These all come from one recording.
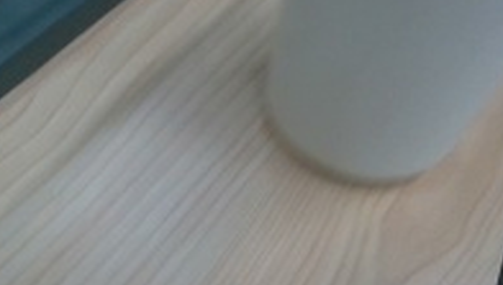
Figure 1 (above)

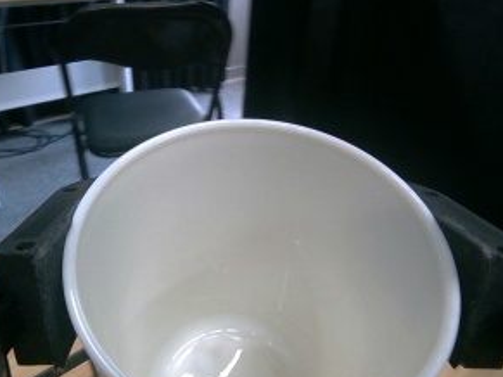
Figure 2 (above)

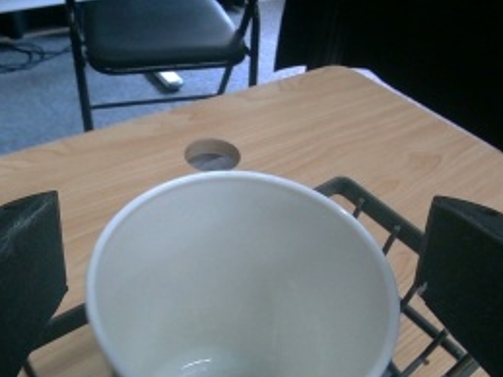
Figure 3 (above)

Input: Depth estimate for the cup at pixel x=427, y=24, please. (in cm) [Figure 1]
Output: about 13.7 centimeters
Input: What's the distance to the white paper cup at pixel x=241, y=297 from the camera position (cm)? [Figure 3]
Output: about 14.4 centimeters
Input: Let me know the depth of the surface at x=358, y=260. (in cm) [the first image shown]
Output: about 16.8 centimeters
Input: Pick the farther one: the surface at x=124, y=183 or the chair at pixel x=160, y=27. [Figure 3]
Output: the chair at pixel x=160, y=27
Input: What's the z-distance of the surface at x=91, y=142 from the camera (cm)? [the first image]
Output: about 18.3 centimeters
